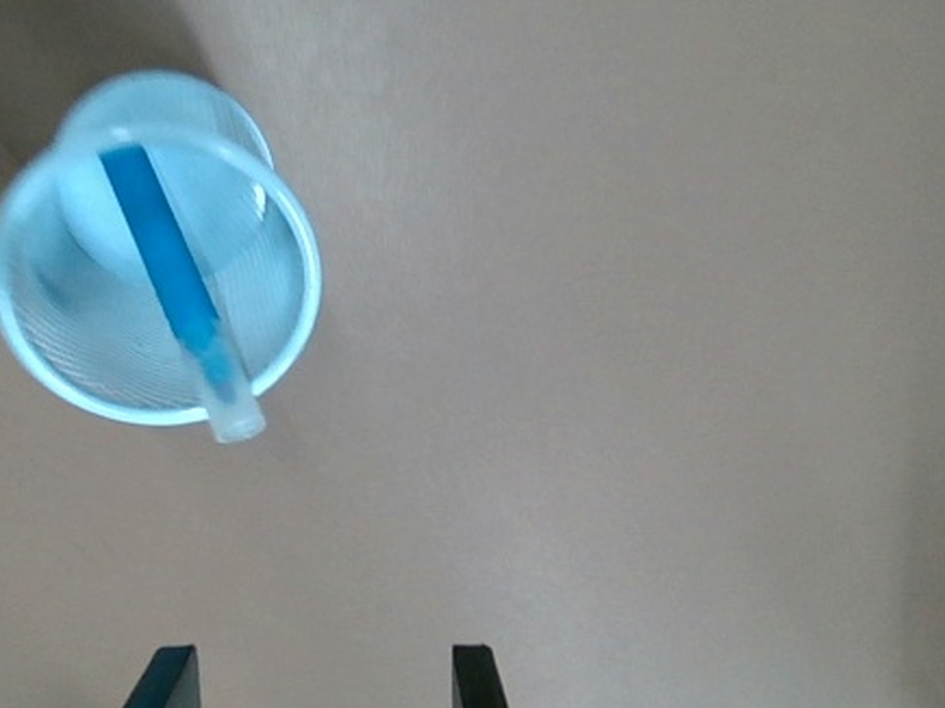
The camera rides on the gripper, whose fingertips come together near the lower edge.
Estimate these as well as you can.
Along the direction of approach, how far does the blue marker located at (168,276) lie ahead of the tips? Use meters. About 0.093 m
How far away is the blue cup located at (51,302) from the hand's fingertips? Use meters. About 0.151 m
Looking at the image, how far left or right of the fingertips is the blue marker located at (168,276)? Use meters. Left by 0.050 m
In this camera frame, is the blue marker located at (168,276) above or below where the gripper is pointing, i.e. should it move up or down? Up
